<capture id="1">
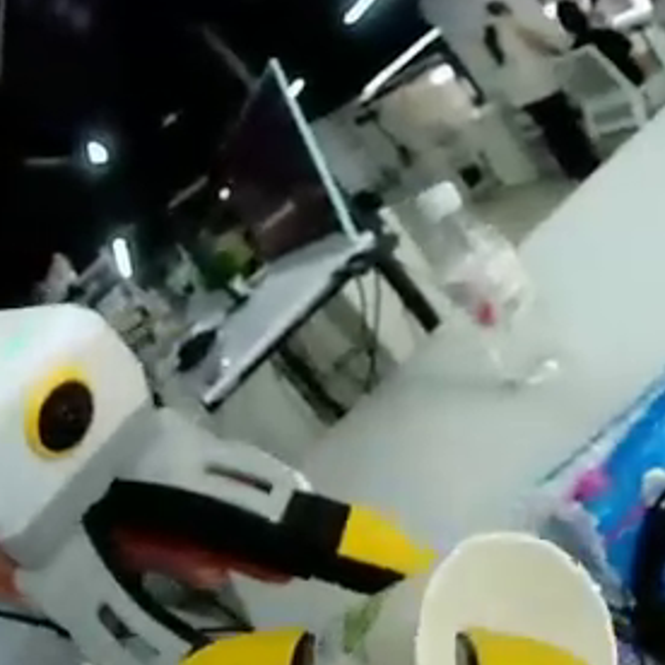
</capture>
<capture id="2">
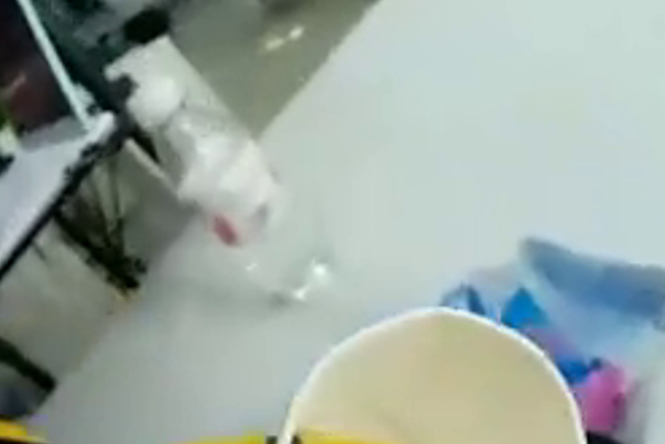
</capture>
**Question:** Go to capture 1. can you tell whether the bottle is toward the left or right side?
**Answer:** Right

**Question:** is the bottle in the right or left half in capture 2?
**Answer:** Left

